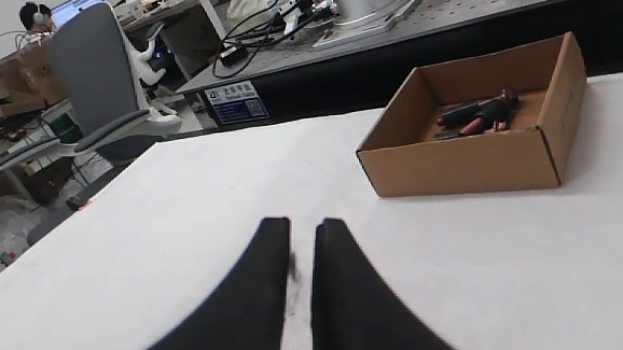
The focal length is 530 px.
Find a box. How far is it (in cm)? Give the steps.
Location: (468, 165)
Opposite edges: (358, 158), (581, 105)
Size in pixels = √((581 − 358)² + (158 − 105)²) = 229 px
Actual size ≈ 18.4 cm
Distance from the camera = focal length × actual size ÷ size in pixels = 530 × 18.4 ÷ 229 = 42.6 cm
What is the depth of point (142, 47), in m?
2.698
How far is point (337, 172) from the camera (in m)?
0.537
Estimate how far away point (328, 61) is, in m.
0.683
